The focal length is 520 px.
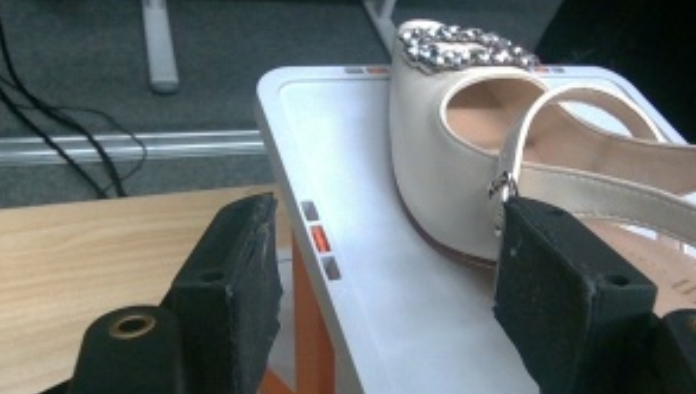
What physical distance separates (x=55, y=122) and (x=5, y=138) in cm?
11.1

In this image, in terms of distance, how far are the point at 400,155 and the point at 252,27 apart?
1.58 metres

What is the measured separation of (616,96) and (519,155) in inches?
2.32

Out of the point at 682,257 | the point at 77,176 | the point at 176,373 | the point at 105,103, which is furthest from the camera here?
the point at 105,103

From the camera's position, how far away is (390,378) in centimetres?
16.2

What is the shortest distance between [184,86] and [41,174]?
441 millimetres

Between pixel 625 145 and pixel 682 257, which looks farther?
pixel 625 145

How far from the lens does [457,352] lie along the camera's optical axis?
6.86 inches

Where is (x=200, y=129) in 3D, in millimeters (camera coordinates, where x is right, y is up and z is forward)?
(-373, 170, 1312)

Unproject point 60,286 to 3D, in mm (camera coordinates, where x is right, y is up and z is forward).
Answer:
(-188, -58, 330)

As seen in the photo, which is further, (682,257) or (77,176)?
(77,176)

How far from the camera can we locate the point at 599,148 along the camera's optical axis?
0.650 ft

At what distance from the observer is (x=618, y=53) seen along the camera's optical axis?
4.312 ft

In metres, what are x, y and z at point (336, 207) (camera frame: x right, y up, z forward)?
(-0.005, -0.004, 0.203)

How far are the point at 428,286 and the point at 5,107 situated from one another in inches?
52.74

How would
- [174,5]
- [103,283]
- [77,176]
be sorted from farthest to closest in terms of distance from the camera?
[174,5], [77,176], [103,283]

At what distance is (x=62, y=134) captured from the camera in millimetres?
1193

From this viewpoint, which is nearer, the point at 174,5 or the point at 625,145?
the point at 625,145

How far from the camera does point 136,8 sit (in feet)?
5.18

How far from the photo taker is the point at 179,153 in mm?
1239

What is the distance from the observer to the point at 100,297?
331 mm

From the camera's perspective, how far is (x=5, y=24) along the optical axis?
1.40m

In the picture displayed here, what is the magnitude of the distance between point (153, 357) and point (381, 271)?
0.429 feet
